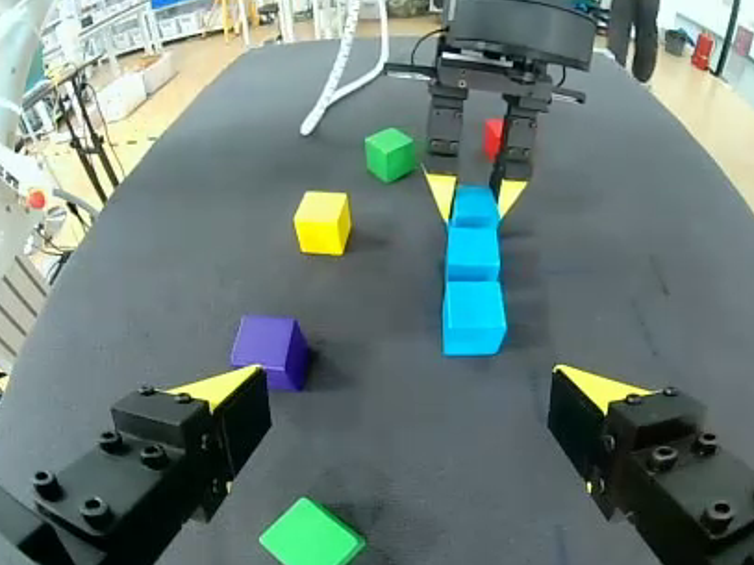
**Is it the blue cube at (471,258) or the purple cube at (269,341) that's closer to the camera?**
The purple cube.

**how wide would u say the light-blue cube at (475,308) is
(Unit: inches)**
~1.2 inches.

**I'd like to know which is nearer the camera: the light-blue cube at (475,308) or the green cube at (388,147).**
The light-blue cube.

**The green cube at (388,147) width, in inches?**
~1.7 inches.

